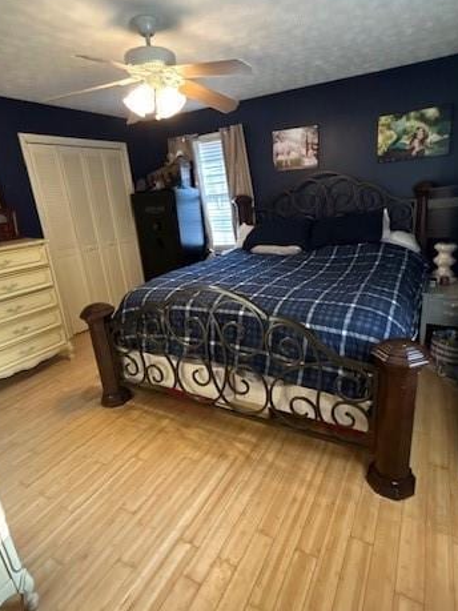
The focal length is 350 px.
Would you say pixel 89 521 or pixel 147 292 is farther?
pixel 147 292

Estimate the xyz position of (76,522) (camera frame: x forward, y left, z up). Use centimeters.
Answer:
(168, 72, -102)

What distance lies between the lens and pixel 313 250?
10.4 feet

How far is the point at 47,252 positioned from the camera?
315 centimetres

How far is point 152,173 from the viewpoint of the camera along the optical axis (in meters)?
4.30

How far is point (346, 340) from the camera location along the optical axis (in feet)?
5.42

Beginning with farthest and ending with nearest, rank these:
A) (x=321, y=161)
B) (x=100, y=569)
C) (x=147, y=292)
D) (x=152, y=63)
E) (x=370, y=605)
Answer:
(x=321, y=161) > (x=147, y=292) > (x=152, y=63) > (x=100, y=569) > (x=370, y=605)

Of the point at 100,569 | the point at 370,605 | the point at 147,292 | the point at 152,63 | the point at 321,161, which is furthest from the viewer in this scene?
the point at 321,161

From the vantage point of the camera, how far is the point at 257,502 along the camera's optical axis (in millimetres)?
1676

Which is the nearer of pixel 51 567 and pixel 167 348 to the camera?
pixel 51 567

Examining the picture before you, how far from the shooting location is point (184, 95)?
2.22 m

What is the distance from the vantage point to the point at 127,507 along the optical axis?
1.73 metres

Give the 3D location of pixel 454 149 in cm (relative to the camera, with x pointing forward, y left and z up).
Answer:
(300, -201, 139)

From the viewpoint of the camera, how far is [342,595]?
4.15 ft

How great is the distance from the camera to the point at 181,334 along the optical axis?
2129 mm

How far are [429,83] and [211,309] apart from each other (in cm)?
287

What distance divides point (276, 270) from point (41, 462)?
1.97 meters

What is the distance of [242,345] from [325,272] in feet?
3.19

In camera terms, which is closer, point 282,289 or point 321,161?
point 282,289

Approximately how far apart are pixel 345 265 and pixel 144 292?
58.9 inches

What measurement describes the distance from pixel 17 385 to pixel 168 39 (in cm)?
287

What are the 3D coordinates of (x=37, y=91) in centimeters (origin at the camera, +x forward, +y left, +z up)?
(307, 165, 187)

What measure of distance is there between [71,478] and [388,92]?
391 centimetres
